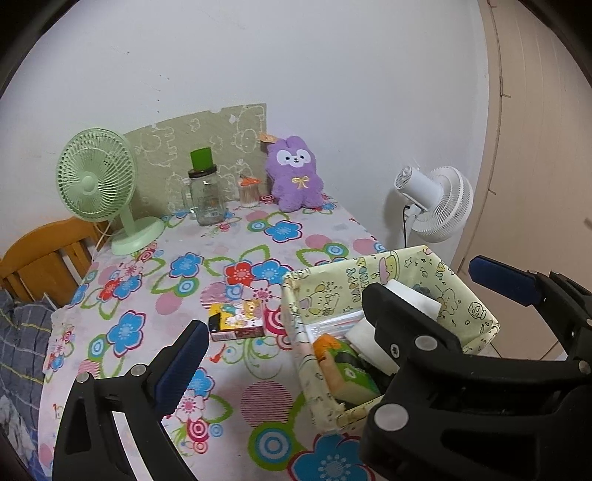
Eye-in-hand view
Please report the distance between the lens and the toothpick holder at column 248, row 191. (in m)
approx. 0.572 m
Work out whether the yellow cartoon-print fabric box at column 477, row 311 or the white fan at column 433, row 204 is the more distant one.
the white fan
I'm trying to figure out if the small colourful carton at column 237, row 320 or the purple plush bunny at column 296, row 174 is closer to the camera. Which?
the small colourful carton
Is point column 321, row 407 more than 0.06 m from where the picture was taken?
yep
